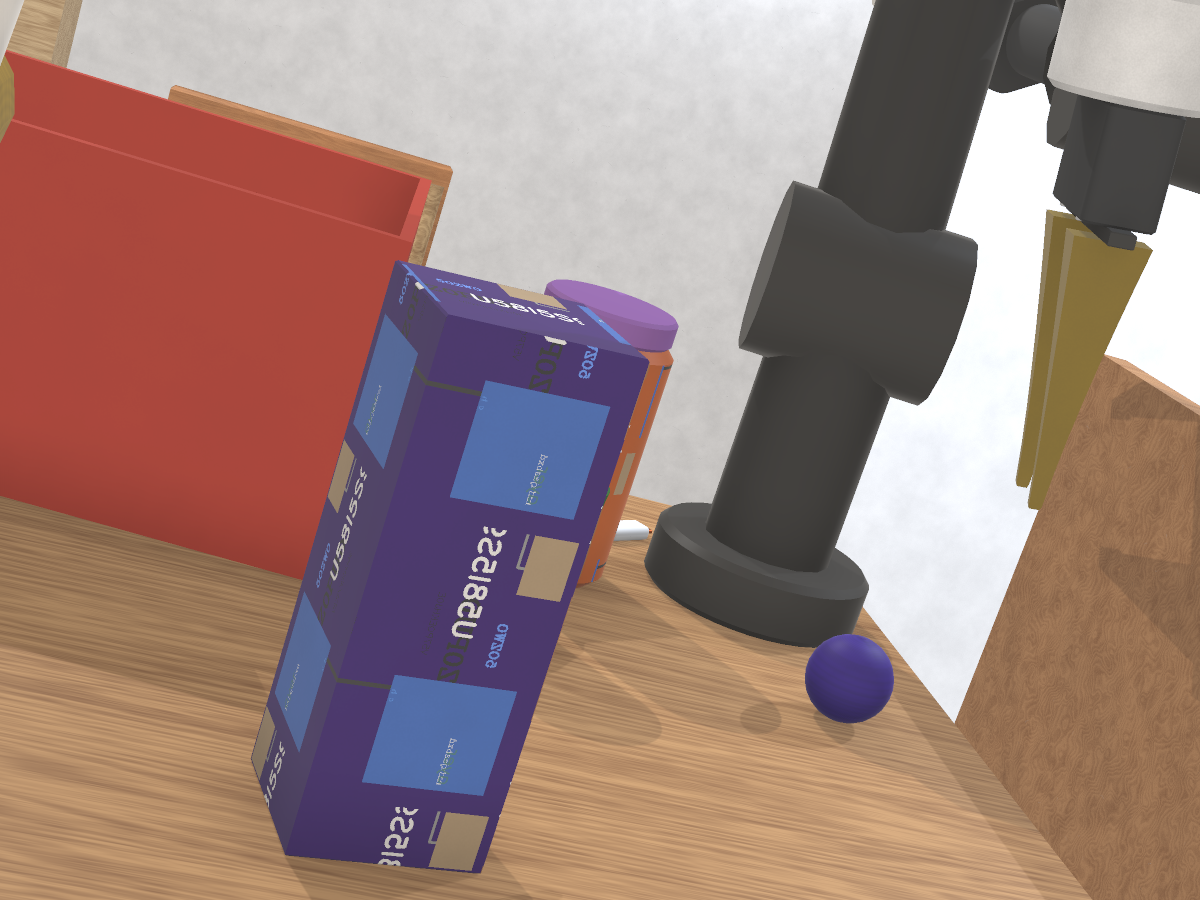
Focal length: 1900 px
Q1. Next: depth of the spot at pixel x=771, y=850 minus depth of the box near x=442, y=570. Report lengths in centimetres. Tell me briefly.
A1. Just about 14.4 cm.

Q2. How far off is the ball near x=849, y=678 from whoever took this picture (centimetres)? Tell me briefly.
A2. 91.9 cm from the camera.

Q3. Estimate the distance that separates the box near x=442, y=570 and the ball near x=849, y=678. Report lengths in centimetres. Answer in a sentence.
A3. It's about 34.0 cm.

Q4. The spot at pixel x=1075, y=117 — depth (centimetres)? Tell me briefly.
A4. Depth: 80.4 cm.

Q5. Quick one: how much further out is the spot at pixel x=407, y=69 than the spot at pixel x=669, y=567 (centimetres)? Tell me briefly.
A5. By about 304.6 cm.

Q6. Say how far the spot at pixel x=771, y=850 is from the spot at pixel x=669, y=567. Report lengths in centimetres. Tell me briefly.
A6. Just about 28.2 cm.

